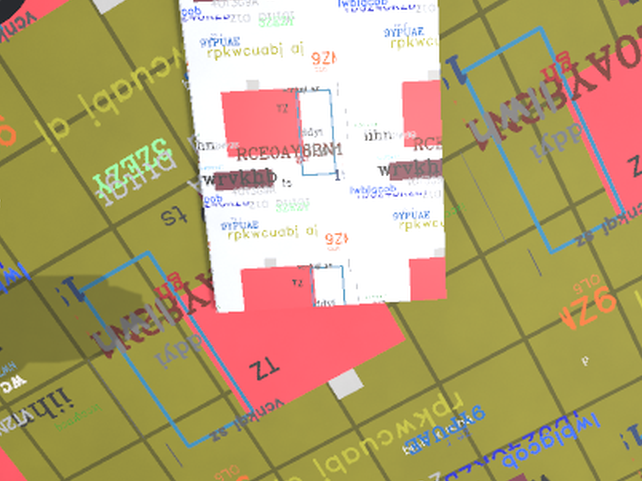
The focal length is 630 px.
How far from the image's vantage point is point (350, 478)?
0.35 metres

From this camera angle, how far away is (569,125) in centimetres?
31.3

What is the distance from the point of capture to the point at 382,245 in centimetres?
31.9

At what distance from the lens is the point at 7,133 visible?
1.081 feet

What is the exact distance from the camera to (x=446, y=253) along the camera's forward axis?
327 mm

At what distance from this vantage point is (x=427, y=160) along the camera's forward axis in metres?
0.31

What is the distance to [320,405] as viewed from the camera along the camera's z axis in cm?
34.5

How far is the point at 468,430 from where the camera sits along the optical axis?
1.125 feet
